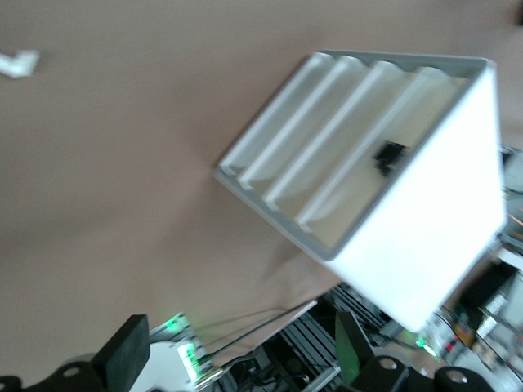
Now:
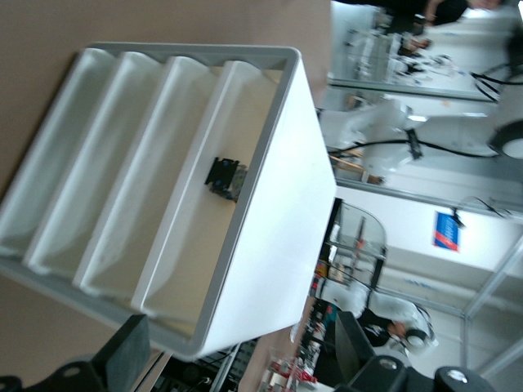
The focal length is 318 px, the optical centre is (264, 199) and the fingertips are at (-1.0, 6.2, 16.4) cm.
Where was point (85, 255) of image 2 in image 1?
[273, 182]
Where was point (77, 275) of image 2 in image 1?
[264, 194]
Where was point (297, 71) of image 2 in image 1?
[482, 79]
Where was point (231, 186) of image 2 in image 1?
[391, 163]
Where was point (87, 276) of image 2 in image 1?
[271, 197]
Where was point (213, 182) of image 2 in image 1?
[378, 159]
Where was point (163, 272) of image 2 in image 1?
[322, 207]
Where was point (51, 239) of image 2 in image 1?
[257, 172]
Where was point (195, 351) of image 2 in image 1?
[329, 258]
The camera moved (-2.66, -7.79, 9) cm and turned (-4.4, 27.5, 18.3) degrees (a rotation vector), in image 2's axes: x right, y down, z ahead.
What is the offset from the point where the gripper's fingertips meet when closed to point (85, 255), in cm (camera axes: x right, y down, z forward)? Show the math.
Same point in image 1: (273, 182)
Lens distortion: small
With the camera's turn undone = (273, 182) rotated by (4.4, -27.5, -18.3) degrees = (101, 178)
Parallax in y = 178 - 255 = -77 px
Pixels from centre = 178 - 199 = -21 px
Depth = (focal length * move down - pixels from centre * move ahead) / parallax = (318 * (-7.79) - (-21) * 9) / (-77) = (-2477.22 - (-189)) / (-77) = -2288.22 / (-77) = 29.7 cm
Right of the camera ~ -16.9 cm
Down from the camera ~ 5.3 cm
Offset = (right, down, depth) - fingertips = (-16.9, 5.3, 29.7) - (-1.0, 6.2, 16.4) = (-15.9, -0.9, 13.3) cm
Between the fingers? no
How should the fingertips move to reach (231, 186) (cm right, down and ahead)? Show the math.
Same point in image 1: (391, 163)
Lens distortion: small
With the camera's turn undone = (391, 163) rotated by (4.4, -27.5, -18.3) degrees = (215, 128)
Parallax in y = 128 - 186 = -58 px
Pixels from centre = 128 - 199 = -71 px
Depth = (focal length * move down - pixels from centre * move ahead) / parallax = (318 * (-7.79) - (-71) * 9) / (-58) = (-2477.22 - (-639)) / (-58) = -1838.22 / (-58) = 31.7 cm
Right of the camera = (x - centre x) * depth / focal length = (231 - 264) * 31.7 / 318 = -3.3 cm
Down from the camera = (y - centre y) * depth / focal length = (186 - 199) * 31.7 / 318 = -1.3 cm
Offset = (right, down, depth) - fingertips = (-3.3, -1.3, 31.7) - (-1.0, 6.2, 16.4) = (-2.3, -7.5, 15.3) cm
Between the fingers? no
